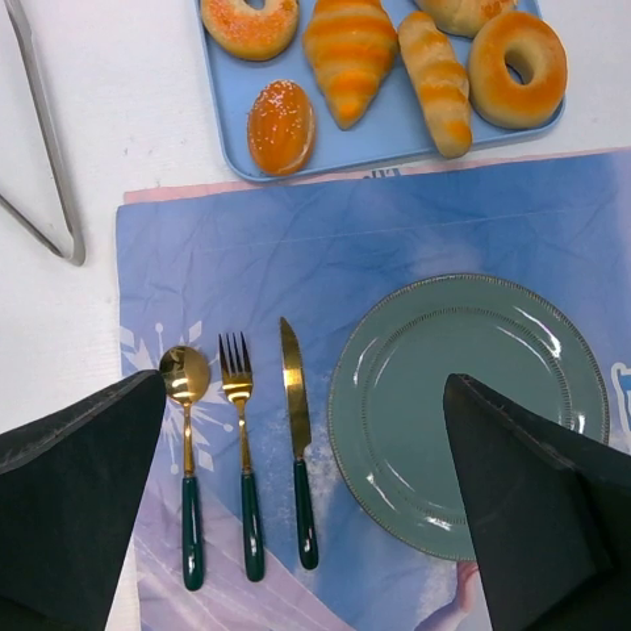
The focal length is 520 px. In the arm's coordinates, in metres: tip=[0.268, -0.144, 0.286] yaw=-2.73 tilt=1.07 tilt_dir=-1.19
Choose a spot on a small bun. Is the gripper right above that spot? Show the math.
Small bun: at (281, 125)
Spot straight below the gripper: (299, 408)
Error right in the image ≈ -0.016 m
Error up in the image ≈ 0.218 m
Image right, in the arm's axes = (cos(yaw), sin(yaw)) = (cos(-2.73), sin(-2.73)) = (-0.916, -0.400)
Image up, in the arm's axes = (-sin(yaw), cos(yaw)) = (0.400, -0.916)
Move = error right × image right + error up × image up = -0.016 × (-0.916, -0.400) + 0.218 × (0.400, -0.916) = (0.102, -0.193) m
Target = tip + move = (0.268, -0.144) + (0.102, -0.193) = (0.370, -0.337) m
Distance to move = √(0.102² + (-0.193)²) = 0.218 m
Lined up (within 0.02 m)? 0.218 ≥ 0.02, so no
